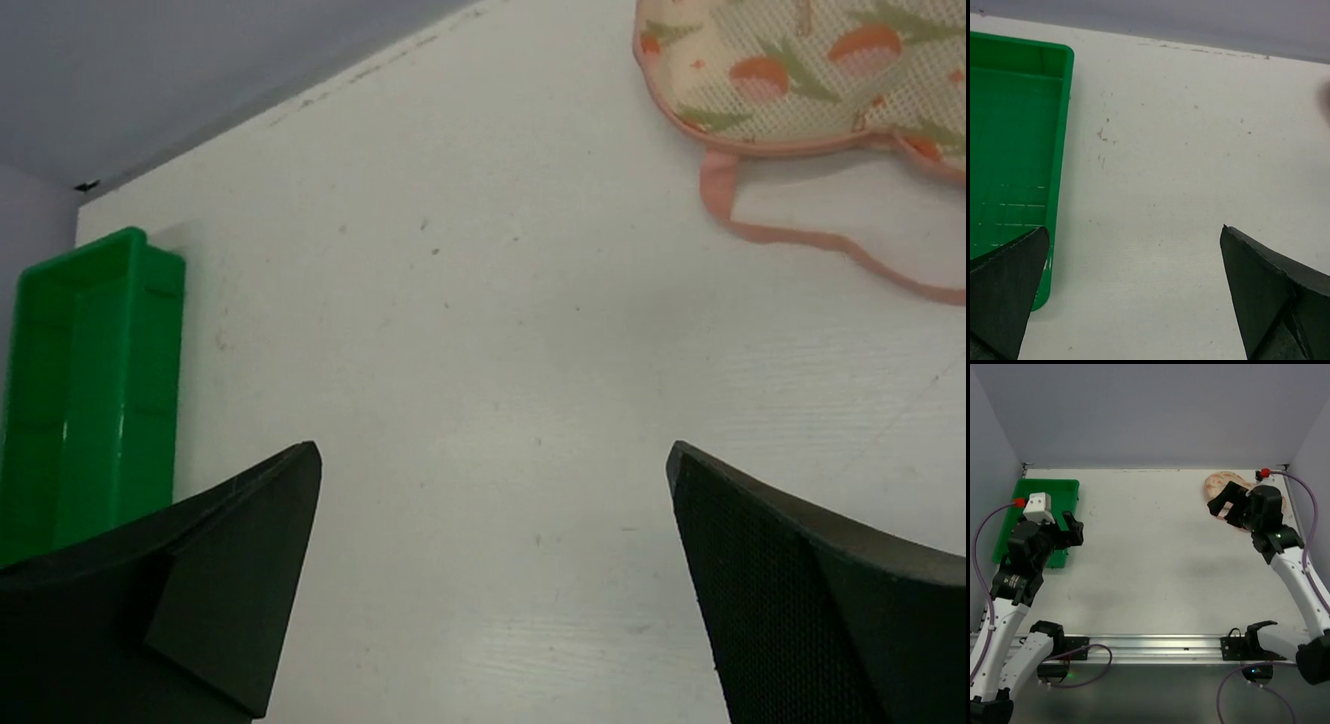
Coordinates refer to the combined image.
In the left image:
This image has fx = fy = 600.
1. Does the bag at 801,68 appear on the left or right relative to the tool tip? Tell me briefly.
Horizontally, the bag at 801,68 is offset from the gripper to the right.
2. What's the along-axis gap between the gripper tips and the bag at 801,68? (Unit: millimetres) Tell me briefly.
The approach depth from the fingertips to the bag at 801,68 is about 223 millimetres.
